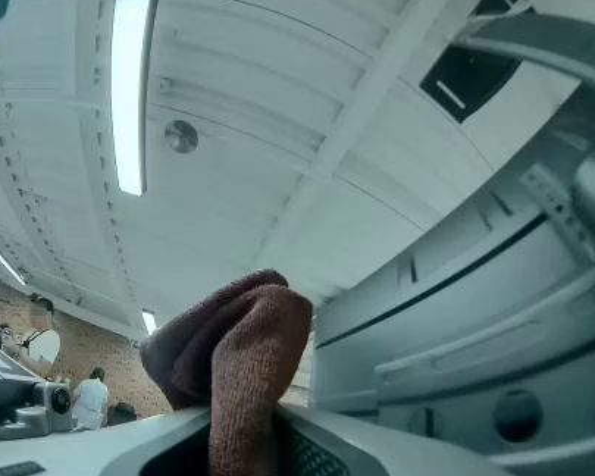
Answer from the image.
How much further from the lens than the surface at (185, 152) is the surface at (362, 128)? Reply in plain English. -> Roughly 27.2 centimetres farther from the camera.
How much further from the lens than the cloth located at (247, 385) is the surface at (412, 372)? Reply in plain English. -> Roughly 16.1 centimetres farther from the camera.
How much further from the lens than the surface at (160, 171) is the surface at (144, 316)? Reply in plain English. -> Roughly 93.1 centimetres farther from the camera.
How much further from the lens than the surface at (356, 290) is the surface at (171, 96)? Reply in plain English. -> Roughly 74.8 centimetres farther from the camera.
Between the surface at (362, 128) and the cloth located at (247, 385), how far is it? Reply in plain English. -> Straight line: 156.7 centimetres.
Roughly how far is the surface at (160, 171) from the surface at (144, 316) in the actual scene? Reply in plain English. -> Approximately 217.2 centimetres.
